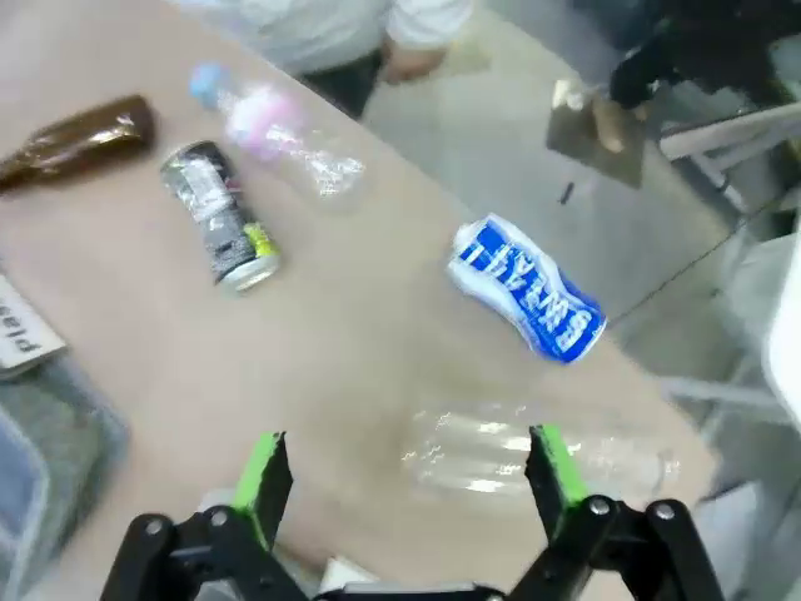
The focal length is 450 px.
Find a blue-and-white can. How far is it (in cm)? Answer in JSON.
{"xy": [496, 263], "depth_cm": 32.0}
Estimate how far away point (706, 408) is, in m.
1.318
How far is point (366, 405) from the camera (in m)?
0.344
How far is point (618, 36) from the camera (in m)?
1.398
